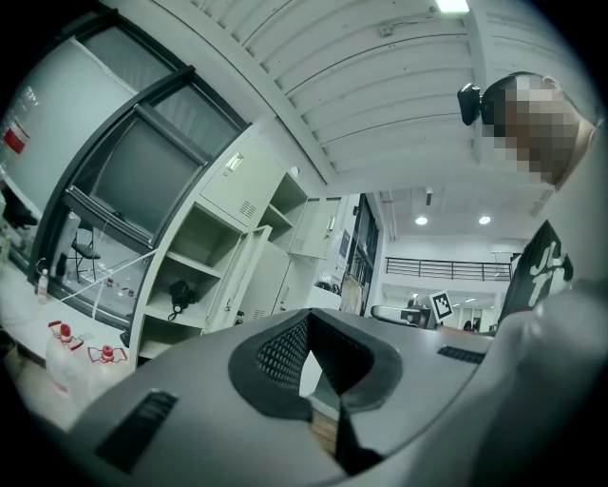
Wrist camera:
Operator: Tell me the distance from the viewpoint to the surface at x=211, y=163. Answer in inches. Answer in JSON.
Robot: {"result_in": 41.0}
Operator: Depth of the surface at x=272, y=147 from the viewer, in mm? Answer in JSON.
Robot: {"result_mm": 1275}
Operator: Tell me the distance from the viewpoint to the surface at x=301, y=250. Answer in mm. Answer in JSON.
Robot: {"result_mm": 830}
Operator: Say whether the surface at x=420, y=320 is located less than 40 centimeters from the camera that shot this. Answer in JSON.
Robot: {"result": true}
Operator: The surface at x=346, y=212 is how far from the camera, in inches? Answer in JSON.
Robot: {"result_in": 102.1}
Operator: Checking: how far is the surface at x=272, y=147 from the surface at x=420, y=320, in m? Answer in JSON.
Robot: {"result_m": 1.621}
